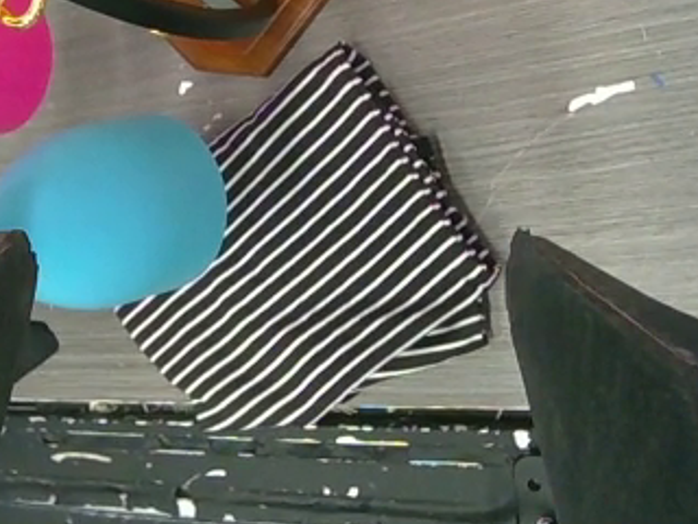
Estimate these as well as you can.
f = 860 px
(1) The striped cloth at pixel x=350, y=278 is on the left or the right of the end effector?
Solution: That's right.
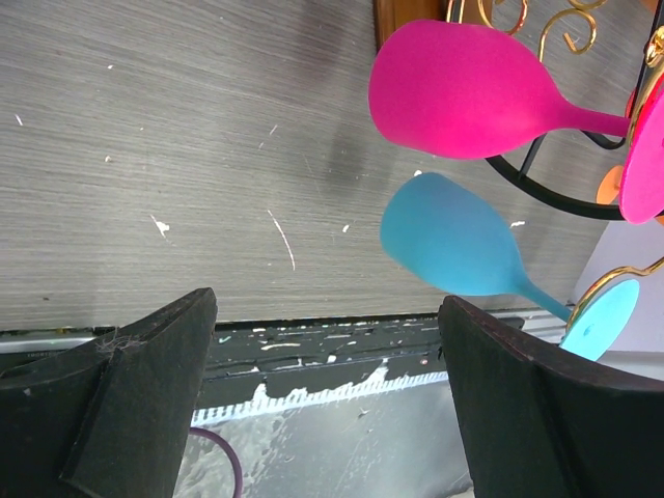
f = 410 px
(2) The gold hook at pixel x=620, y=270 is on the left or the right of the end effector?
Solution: That's right.
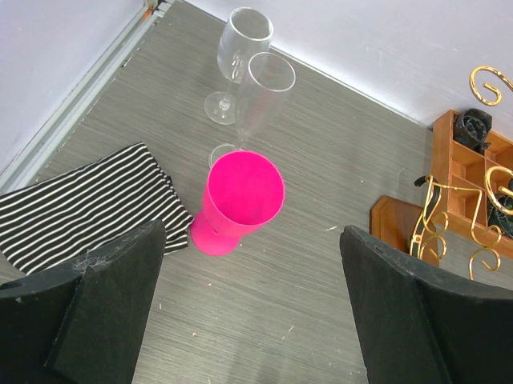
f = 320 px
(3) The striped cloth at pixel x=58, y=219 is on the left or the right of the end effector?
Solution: That's left.
